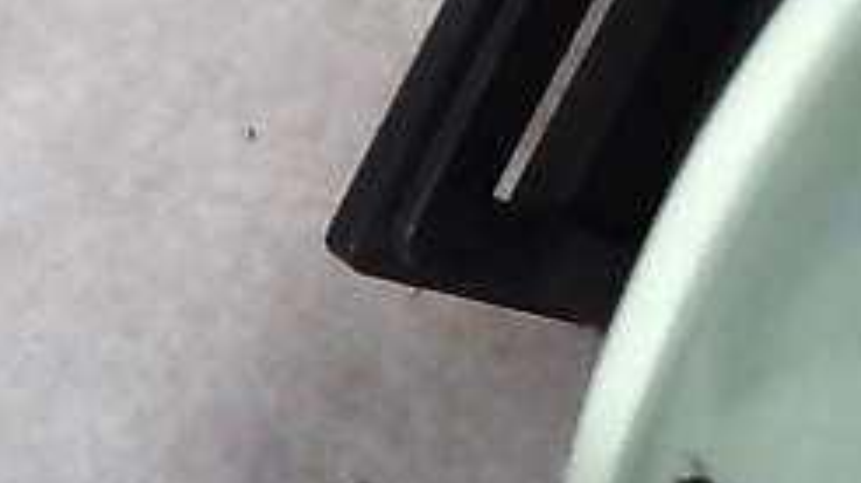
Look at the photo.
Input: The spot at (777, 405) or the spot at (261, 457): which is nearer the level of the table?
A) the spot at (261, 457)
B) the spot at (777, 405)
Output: A
